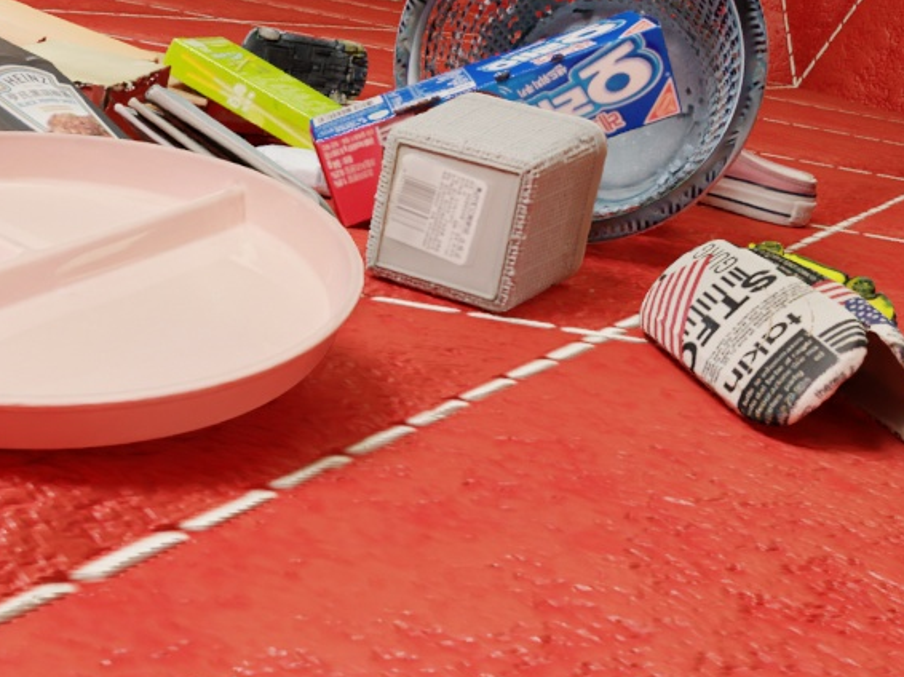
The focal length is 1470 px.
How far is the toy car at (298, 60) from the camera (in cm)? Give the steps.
Opposite edges: (252, 28), (361, 91)
Real span ~ 9.7 cm
Span in pixels = sqrt((361 - 252)**2 + (91 - 28)**2) = 126 px
Distance = focal length * real span / span in pixels = 1470 * 9.7 / 126 = 113.2 cm
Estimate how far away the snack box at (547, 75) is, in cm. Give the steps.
Opposite edges: (324, 176), (668, 56)
Real span ~ 20.9 cm
Span in pixels = sqrt((668 - 324)**2 + (176 - 56)**2) = 364 px
Distance = focal length * real span / span in pixels = 1470 * 20.9 / 364 = 84.4 cm
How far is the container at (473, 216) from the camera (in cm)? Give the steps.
Opposite edges: (380, 177), (591, 225)
Real span ~ 11.0 cm
Span in pixels = sqrt((591 - 380)**2 + (225 - 177)**2) = 216 px
Distance = focal length * real span / span in pixels = 1470 * 11.0 / 216 = 74.9 cm
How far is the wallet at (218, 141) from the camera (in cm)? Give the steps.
Opposite edges: (117, 115), (331, 204)
Real span ~ 10.9 cm
Span in pixels = sqrt((331 - 117)**2 + (204 - 115)**2) = 232 px
Distance = focal length * real span / span in pixels = 1470 * 10.9 / 232 = 69.1 cm
